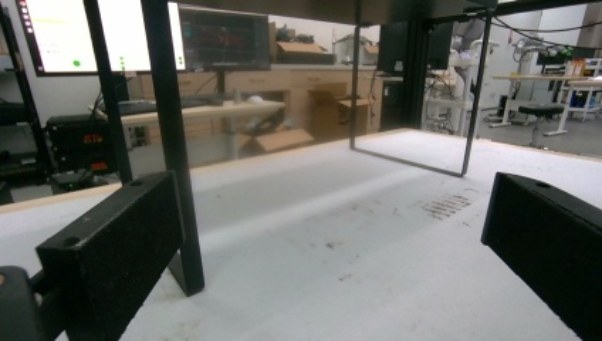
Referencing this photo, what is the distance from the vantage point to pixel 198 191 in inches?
14.28

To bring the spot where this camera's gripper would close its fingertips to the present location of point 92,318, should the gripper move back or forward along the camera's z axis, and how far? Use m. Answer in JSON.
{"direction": "back", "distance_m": 0.057}

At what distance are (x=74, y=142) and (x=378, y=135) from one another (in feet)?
6.357

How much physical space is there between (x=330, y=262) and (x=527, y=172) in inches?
14.68

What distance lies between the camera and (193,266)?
193mm

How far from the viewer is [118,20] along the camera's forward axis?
52.63 inches

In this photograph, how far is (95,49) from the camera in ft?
0.967

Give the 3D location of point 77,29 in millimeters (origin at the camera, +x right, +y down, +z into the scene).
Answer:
(-930, -589, 1270)

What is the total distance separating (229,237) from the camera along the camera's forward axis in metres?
0.263

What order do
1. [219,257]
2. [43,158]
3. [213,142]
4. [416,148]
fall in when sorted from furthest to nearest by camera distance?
[43,158] → [213,142] → [416,148] → [219,257]

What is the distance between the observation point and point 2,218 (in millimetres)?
292

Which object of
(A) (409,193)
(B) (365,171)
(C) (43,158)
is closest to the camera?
(A) (409,193)

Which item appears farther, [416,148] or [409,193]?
[416,148]

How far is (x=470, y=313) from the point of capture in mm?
183

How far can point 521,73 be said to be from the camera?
3.156 meters

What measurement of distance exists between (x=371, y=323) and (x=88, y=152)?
2183mm

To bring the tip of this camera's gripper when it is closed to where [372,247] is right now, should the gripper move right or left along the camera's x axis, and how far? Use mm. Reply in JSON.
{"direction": "right", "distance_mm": 48}

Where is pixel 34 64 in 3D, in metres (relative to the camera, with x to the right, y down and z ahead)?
(-1.068, -0.426, 1.226)

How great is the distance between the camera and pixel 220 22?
1423 mm

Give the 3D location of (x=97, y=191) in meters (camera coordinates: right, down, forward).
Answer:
(-0.241, 0.024, 0.361)

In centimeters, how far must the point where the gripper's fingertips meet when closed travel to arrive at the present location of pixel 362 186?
27.5

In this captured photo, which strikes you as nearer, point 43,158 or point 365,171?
point 365,171

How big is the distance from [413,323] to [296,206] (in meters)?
0.170

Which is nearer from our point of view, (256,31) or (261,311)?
(261,311)

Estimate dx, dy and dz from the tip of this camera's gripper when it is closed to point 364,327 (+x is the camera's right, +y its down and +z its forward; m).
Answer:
(0.026, 0.081, 0.059)

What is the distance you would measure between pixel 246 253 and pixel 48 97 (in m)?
3.010

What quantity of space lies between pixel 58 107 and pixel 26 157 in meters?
0.468
